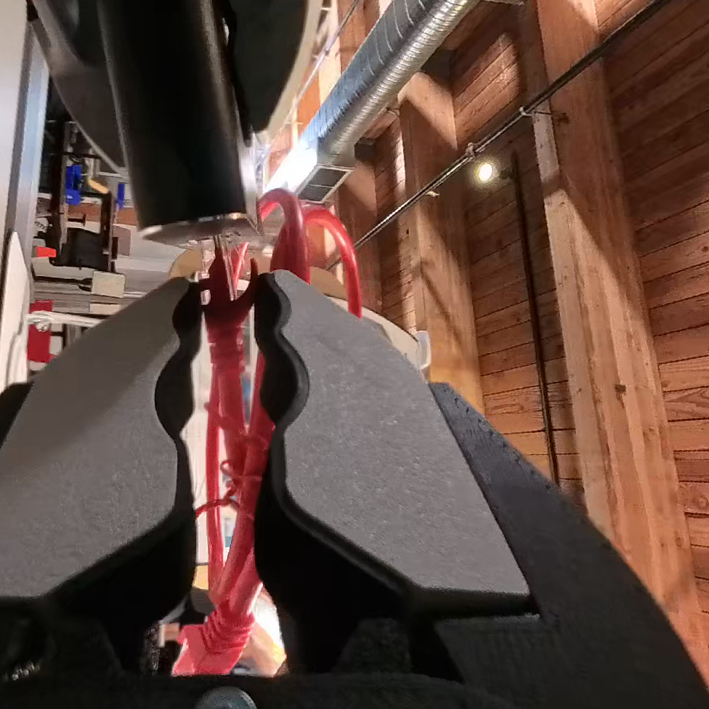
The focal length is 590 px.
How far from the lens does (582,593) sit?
0.237ft

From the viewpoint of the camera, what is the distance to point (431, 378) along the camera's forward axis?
4006 mm

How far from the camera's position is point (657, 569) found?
2.782 m

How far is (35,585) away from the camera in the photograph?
6.0 cm

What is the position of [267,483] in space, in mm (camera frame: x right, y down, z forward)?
(-12, 17, 79)

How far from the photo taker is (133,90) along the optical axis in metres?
0.096

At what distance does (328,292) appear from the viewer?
675mm

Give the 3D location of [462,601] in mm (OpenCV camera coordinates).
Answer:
(10, 26, 69)

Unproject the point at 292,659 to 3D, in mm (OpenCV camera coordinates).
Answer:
(-12, 51, 101)

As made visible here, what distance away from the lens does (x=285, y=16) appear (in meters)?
0.121

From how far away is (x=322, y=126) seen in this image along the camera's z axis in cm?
449.5

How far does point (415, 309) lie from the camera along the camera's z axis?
13.677ft
